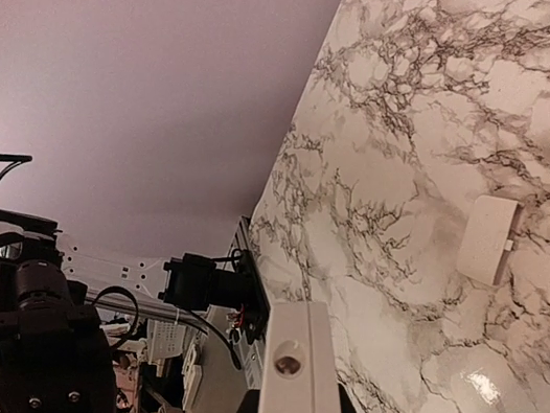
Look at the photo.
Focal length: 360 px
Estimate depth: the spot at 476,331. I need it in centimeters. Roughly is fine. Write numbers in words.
Nineteen centimetres

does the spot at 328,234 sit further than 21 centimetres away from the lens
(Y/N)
Y

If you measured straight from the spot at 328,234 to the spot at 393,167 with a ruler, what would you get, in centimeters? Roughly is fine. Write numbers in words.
Twelve centimetres

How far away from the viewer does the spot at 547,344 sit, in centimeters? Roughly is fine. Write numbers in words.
Fifteen centimetres

